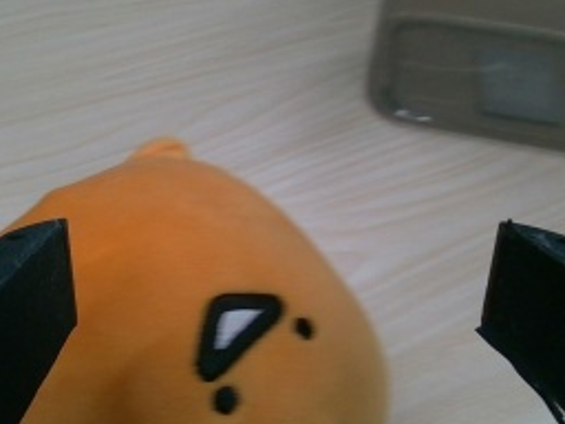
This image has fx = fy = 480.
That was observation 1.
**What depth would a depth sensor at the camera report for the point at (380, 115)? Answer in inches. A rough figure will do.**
12 in

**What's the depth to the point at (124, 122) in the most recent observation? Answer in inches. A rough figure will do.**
12 in

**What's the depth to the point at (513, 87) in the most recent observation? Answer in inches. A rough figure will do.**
13 in

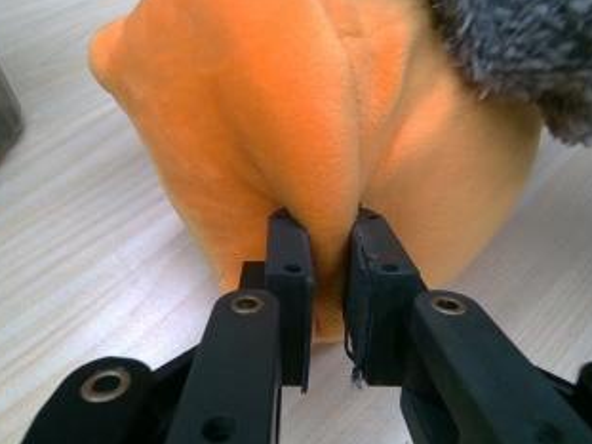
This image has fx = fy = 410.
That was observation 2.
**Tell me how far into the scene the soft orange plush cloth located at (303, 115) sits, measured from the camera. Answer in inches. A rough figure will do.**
3 in

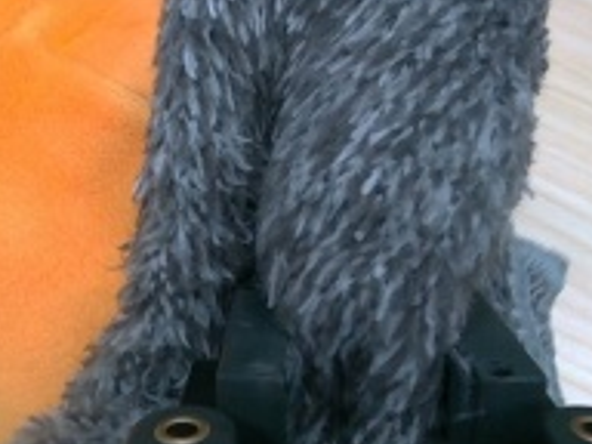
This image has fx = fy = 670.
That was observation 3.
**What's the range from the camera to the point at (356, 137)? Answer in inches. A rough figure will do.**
3 in

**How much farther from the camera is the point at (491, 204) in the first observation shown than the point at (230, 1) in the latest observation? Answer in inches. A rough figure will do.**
7 in

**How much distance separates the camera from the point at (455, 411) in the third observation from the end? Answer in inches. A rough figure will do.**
8 in

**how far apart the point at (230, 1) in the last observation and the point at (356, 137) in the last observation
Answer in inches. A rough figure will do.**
1 in

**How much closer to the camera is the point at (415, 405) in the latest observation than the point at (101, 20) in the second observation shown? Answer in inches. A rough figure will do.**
7 in

